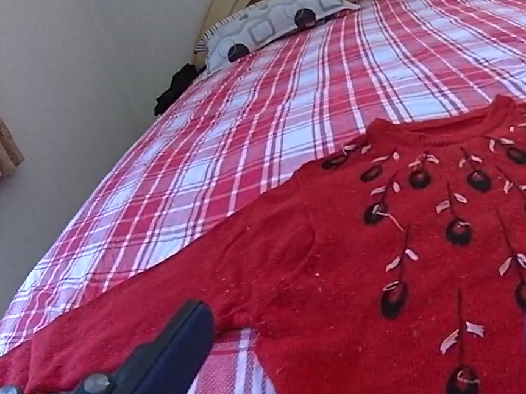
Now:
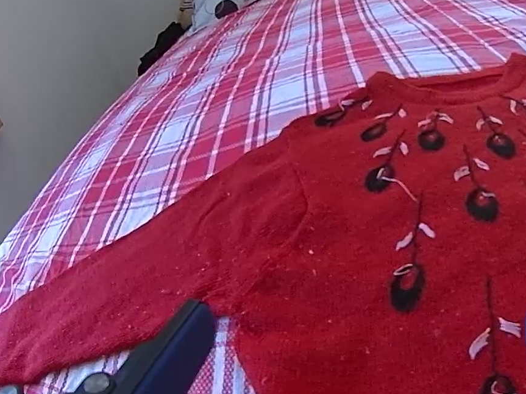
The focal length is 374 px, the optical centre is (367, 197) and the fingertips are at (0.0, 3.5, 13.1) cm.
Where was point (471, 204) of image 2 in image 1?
[450, 232]
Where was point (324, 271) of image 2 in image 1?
[328, 289]
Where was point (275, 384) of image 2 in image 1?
[286, 374]
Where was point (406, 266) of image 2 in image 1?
[394, 283]
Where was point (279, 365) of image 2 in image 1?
[291, 359]
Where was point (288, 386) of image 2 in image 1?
[297, 375]
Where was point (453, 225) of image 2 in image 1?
[434, 249]
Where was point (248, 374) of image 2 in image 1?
[266, 369]
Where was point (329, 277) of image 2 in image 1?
[332, 294]
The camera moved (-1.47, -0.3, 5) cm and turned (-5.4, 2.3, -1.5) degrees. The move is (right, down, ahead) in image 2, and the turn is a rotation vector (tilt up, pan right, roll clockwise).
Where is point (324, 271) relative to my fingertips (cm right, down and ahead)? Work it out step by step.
Same point in image 1: (328, 289)
Lens distortion: small
Corrected for the turn = (328, 289) rotated by (5.4, -2.3, 1.5) degrees = (312, 252)
Shift in y = 252 - 271 = -19 px
Pixels from centre = 252 - 197 = 55 px
Depth = (focal length * move down - pixels from centre * move ahead) / shift = (374 * (-0.3) - 55 * 5) / (-19) = (-112.2 - 275) / (-19) = -387.2 / (-19) = 20.4 cm
Right of the camera = (x - centre x) * depth / focal length = (324 - 367) * 20.4 / 374 = -2.3 cm
Down from the camera = (y - centre y) * depth / focal length = (271 - 197) * 20.4 / 374 = 4.0 cm
Offset = (right, down, depth) - fingertips = (-2.3, 4.0, 20.4) - (0.0, 3.5, 13.1) = (-2.3, 0.5, 7.3) cm
Between the fingers? no
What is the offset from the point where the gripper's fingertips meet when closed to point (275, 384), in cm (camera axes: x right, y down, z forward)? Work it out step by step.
Same point in image 1: (286, 374)
Lens distortion: significant, but it mostly cancels in the depth
Corrected for the turn = (286, 374) rotated by (5.4, -2.3, 1.5) degrees = (270, 332)
Shift in y = 332 - 384 = -52 px
Pixels from centre = 332 - 197 = 135 px
Depth = (focal length * move down - pixels from centre * move ahead) / shift = (374 * (-0.3) - 135 * 5) / (-52) = (-112.2 - 675) / (-52) = -787.2 / (-52) = 15.1 cm
Right of the camera ~ -4.2 cm
Down from the camera ~ 8.5 cm
Offset = (right, down, depth) - fingertips = (-4.2, 8.5, 15.1) - (0.0, 3.5, 13.1) = (-4.2, 5.0, 2.0) cm
Between the fingers? no
